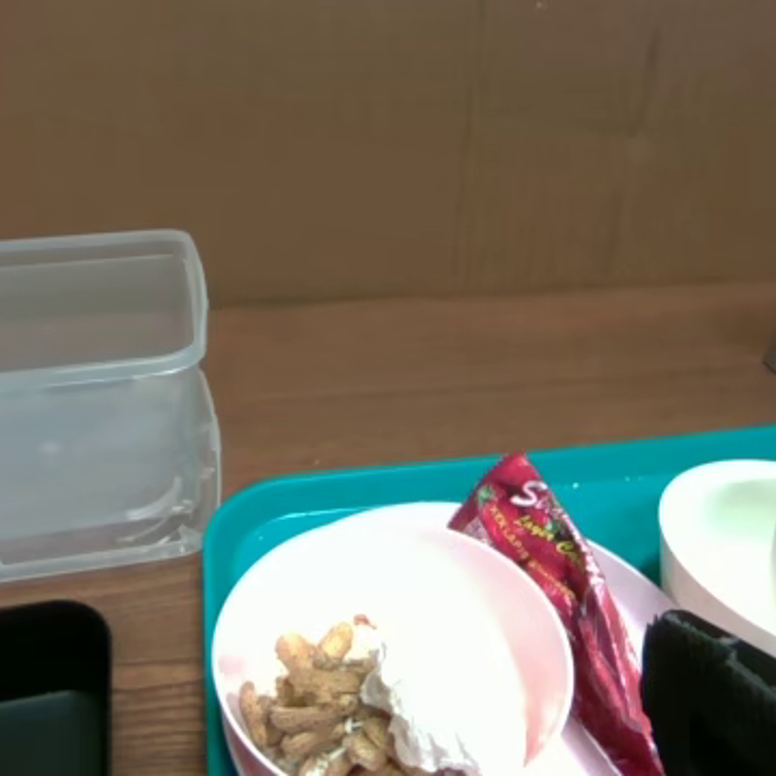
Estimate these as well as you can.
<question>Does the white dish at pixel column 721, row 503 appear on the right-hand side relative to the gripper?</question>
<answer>yes</answer>
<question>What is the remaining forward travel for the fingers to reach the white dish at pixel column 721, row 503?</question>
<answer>19.4 cm</answer>
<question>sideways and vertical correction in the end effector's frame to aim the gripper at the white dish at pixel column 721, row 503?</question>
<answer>18.7 cm to the right and 11.5 cm down</answer>
